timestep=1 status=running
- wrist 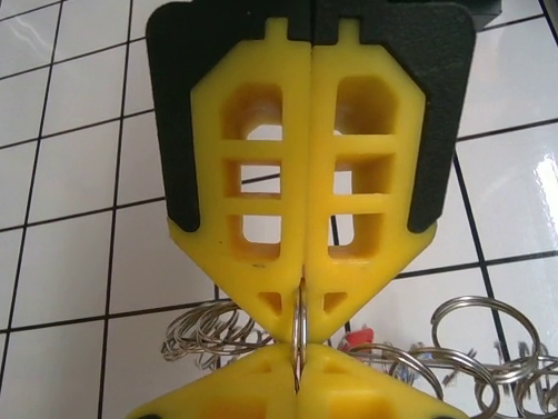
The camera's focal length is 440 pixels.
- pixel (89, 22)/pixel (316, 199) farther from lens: Pixel (89, 22).
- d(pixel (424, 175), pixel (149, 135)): 0.388 meters.
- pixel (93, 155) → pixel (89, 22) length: 0.186 meters.
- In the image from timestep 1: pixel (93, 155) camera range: 0.441 meters.
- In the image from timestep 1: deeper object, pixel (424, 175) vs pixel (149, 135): Pixel (149, 135).
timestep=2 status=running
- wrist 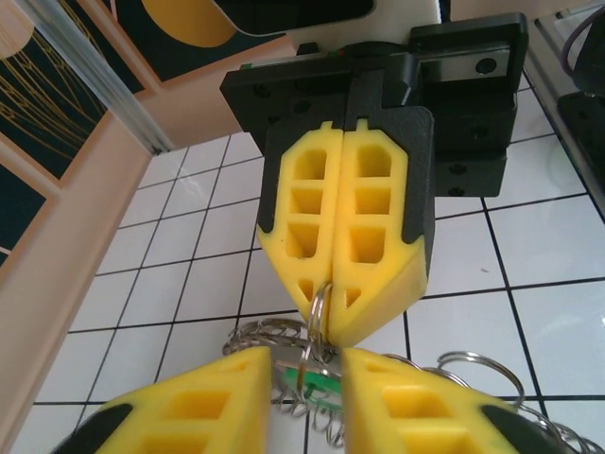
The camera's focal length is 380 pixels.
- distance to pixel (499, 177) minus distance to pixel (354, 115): 0.031 meters.
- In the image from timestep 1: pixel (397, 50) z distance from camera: 0.070 meters.
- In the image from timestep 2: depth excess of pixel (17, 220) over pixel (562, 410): 0.274 meters.
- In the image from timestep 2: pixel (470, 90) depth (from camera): 0.129 meters.
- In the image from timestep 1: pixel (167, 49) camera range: 0.071 meters.
